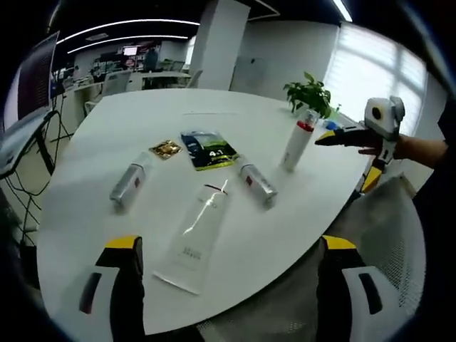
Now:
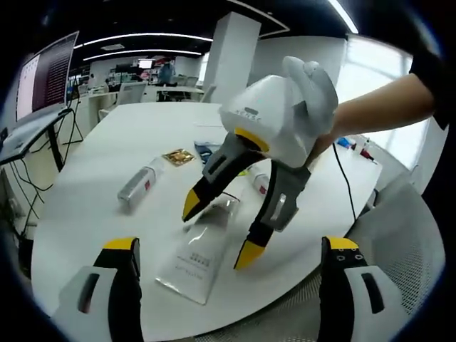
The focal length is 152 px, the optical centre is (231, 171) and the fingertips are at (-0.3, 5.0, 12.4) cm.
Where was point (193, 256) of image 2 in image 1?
[185, 251]
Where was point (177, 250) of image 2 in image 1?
[171, 245]
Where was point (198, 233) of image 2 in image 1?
[189, 227]
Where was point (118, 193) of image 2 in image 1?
[110, 194]
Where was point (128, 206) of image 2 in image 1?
[121, 206]
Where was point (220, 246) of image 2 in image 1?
[210, 239]
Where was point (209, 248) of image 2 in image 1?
[200, 242]
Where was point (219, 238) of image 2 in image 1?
[208, 232]
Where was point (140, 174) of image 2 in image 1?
[129, 172]
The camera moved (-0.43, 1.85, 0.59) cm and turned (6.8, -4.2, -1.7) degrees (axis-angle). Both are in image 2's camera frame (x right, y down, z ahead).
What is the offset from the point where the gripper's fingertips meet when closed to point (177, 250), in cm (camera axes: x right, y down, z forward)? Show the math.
Match in image 1: (171, 245)
Lens distortion: noticeable, but triangulation still works here
With the camera's turn undone = (171, 245) rotated by (-6.8, 4.2, 1.7) degrees = (178, 265)
Disparity in y = 265 - 250 = 15 px
Pixels from centre = 265 - 171 = 94 px
Depth = (focal length * move down - pixels from centre * move ahead) / disparity = (152 * 1.85 - 94 * 0.59) / 15 = (281.2 - 55.46) / 15 = 225.74 / 15 = 15.0 cm
Right of the camera ~ -6.2 cm
Down from the camera ~ 9.1 cm
Offset = (right, down, depth) - fingertips = (-6.2, 9.1, 15.0) - (-0.3, 5.0, 12.4) = (-5.9, 4.1, 2.6) cm
Between the fingers? no
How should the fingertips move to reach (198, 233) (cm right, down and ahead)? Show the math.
Match in image 1: (189, 227)
Lens distortion: small
With the camera's turn undone = (189, 227) rotated by (-6.8, 4.2, 1.7) degrees = (197, 246)
Disparity in y = 246 - 233 = 13 px
Pixels from centre = 246 - 171 = 75 px
Depth = (focal length * move down - pixels from centre * move ahead) / disparity = (152 * 1.85 - 75 * 0.59) / 13 = (281.2 - 44.25) / 13 = 236.95 / 13 = 18.2 cm
Right of the camera ~ -4.3 cm
Down from the camera ~ 8.0 cm
Offset = (right, down, depth) - fingertips = (-4.3, 8.0, 18.2) - (-0.3, 5.0, 12.4) = (-4.0, 3.0, 5.8) cm
Between the fingers? no
